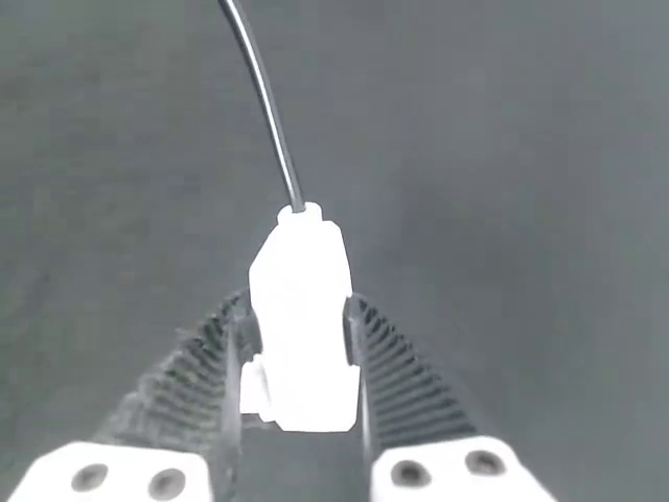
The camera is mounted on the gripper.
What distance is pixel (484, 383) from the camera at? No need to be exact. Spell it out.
twenty-five centimetres
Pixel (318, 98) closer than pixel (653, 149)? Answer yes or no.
yes
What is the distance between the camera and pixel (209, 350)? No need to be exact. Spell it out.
ten centimetres
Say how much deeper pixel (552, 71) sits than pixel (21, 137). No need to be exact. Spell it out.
five centimetres
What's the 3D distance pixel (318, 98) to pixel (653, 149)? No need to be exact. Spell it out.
nineteen centimetres
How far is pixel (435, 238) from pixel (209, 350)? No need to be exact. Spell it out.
sixteen centimetres
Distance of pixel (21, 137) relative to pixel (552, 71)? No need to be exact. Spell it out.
twenty-five centimetres
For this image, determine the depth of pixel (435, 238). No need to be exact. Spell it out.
twenty-four centimetres
